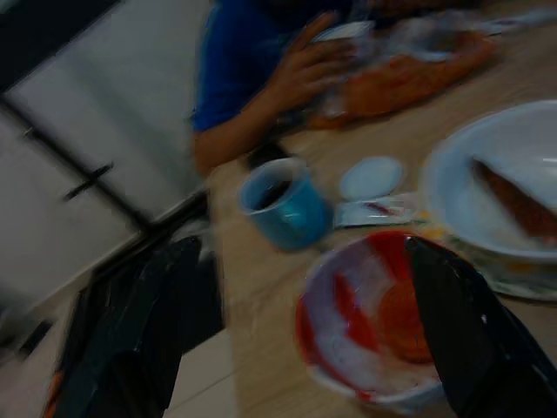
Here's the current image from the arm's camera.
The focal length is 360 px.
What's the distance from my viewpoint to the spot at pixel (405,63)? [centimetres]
Around 48.3 cm.

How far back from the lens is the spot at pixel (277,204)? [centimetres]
36.6 cm or so.

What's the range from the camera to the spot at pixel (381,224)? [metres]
The camera is 0.359 m from the spot at pixel (381,224).

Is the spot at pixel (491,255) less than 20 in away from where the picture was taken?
Yes.

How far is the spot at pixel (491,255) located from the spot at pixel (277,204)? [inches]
About 7.7 in apart.

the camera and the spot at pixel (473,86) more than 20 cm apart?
Yes.

